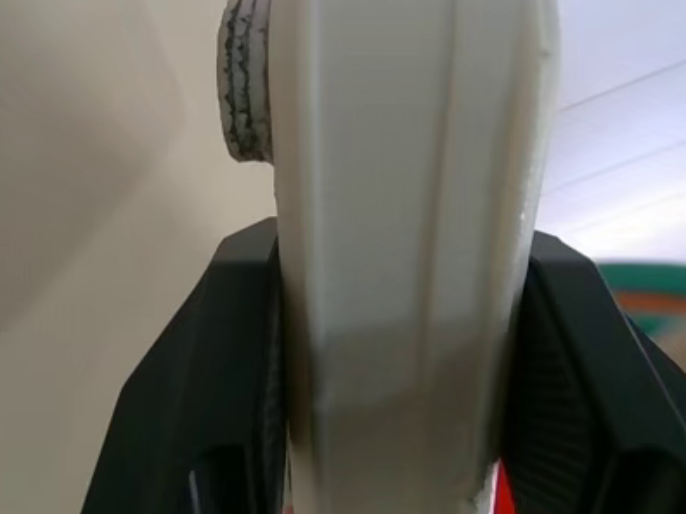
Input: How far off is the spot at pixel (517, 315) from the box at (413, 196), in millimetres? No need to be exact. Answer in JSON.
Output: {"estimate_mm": 18}
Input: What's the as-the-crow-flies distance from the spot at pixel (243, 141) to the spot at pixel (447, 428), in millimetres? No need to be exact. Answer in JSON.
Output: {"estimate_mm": 39}
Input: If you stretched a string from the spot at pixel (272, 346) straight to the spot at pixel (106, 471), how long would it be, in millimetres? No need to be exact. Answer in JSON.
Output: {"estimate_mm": 19}
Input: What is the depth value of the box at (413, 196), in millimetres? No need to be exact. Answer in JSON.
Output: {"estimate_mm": 67}
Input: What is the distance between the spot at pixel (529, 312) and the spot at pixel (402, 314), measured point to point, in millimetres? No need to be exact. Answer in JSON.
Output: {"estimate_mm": 13}
